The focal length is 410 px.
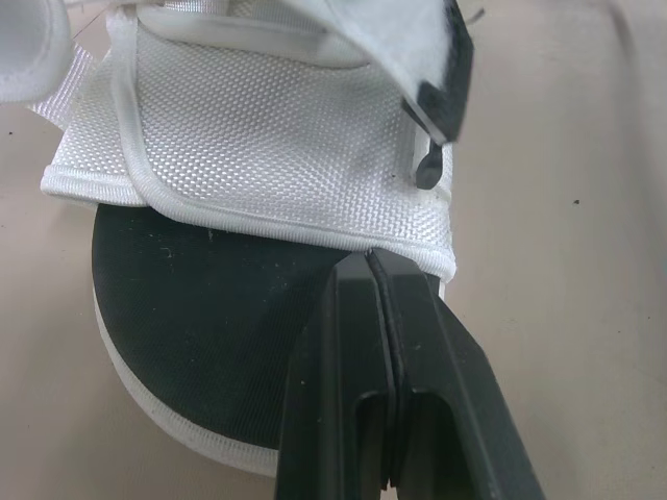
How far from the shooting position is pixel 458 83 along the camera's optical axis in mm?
73

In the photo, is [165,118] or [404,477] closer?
[404,477]

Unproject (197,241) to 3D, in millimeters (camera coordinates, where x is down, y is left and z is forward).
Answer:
(-2, 35, 103)

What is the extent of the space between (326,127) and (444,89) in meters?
0.04

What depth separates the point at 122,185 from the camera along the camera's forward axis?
10.5cm

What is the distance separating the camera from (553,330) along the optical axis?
105 mm

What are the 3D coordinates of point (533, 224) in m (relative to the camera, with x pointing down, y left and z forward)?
(-0.008, -0.061, 0.126)

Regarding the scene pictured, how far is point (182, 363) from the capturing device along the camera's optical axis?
3.58 inches

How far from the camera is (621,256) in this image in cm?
11.8

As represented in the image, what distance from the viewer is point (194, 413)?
0.285 ft

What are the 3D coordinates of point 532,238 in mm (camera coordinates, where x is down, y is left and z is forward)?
(-4, -59, 123)

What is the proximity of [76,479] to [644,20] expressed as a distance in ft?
0.95

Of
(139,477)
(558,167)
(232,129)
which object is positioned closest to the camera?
(139,477)

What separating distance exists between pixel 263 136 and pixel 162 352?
5.8 centimetres

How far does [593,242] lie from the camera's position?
0.12m

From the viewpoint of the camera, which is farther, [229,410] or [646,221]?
[646,221]

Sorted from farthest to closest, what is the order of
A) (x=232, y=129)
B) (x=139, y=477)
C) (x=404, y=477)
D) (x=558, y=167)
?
(x=558, y=167) > (x=232, y=129) > (x=139, y=477) > (x=404, y=477)

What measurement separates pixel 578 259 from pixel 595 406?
0.04m

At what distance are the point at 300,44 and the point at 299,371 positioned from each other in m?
0.08

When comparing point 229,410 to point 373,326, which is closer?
point 373,326

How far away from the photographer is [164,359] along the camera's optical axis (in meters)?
0.09

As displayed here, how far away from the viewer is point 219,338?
0.305 ft

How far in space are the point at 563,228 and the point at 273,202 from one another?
0.09m
